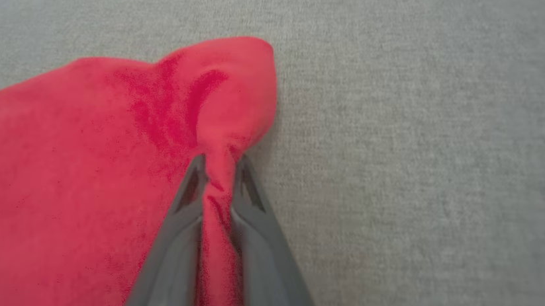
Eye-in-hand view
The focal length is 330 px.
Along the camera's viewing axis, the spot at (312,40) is 16 centimeters out.
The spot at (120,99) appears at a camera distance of 13 centimeters.
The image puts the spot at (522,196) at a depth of 11 centimeters.
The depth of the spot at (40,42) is 19 centimeters.
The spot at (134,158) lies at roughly 12 centimeters from the camera.
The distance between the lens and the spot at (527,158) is 12 centimeters.
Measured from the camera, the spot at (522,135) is 12 centimeters away.
